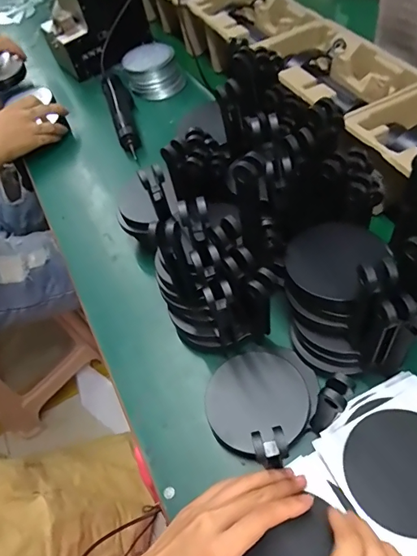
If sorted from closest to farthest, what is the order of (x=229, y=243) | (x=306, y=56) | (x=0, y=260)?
(x=229, y=243)
(x=306, y=56)
(x=0, y=260)

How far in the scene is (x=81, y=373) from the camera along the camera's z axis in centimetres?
122.9

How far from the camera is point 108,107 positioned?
2.532 feet

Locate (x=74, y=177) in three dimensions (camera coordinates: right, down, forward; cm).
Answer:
(-22.0, -16.6, 69.5)

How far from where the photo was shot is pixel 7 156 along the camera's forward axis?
67.7 centimetres

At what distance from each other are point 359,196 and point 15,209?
782 millimetres

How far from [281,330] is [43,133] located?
527mm

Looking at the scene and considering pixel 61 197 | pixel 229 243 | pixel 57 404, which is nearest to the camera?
pixel 229 243

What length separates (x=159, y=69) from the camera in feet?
2.51

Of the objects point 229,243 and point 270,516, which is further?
point 229,243

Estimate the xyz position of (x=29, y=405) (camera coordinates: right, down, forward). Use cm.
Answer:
(-47.1, 33.7, 111.4)

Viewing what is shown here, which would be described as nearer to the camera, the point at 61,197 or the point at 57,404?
the point at 61,197

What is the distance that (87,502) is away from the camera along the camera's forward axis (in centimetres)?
89.4

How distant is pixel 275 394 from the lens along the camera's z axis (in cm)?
42.0

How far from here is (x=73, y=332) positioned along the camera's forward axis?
3.719 feet

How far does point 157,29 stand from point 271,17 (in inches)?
14.07

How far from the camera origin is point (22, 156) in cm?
70.4

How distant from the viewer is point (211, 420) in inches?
16.27

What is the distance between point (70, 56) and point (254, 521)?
845mm

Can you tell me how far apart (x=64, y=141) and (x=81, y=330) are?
0.56m

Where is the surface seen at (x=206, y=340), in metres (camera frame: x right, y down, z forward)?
(-0.002, 0.066, 0.449)

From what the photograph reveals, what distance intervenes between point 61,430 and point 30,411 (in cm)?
12.7

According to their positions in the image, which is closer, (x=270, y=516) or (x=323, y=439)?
(x=270, y=516)
